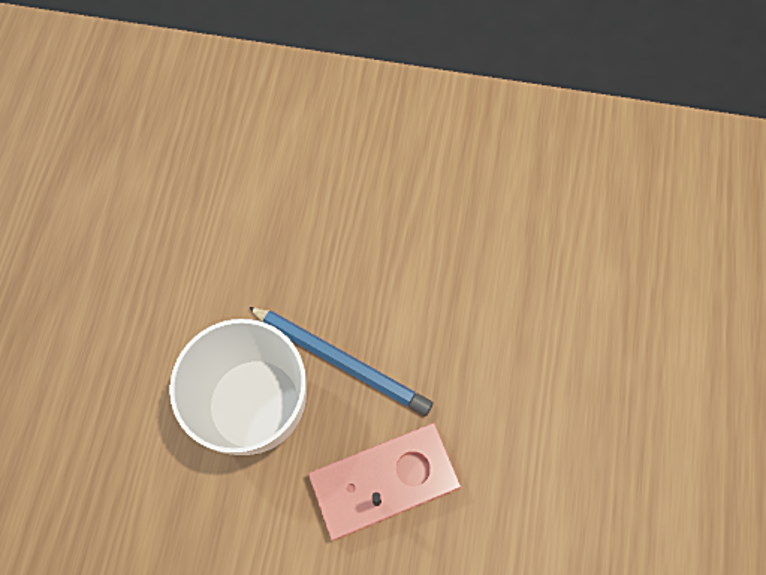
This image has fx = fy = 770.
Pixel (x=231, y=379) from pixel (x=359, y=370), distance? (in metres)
0.069
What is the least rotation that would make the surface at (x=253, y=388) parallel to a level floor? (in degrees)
0
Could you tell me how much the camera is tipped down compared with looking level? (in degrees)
71
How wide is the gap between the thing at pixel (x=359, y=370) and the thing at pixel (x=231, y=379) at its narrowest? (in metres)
0.015
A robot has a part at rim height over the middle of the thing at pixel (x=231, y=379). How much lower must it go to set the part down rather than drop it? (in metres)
0.050
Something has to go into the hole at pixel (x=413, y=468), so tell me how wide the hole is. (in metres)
0.018
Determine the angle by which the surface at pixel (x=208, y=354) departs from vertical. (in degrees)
7
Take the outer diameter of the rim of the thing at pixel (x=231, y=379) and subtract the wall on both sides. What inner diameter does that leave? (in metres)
0.060
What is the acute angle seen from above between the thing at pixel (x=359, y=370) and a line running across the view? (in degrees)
30
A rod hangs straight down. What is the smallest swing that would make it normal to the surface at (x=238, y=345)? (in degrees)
81
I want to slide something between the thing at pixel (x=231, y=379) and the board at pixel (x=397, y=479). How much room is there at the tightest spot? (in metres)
0.020
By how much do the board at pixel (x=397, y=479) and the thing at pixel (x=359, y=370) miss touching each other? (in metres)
0.006
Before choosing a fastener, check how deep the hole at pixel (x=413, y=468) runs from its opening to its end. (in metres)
0.010
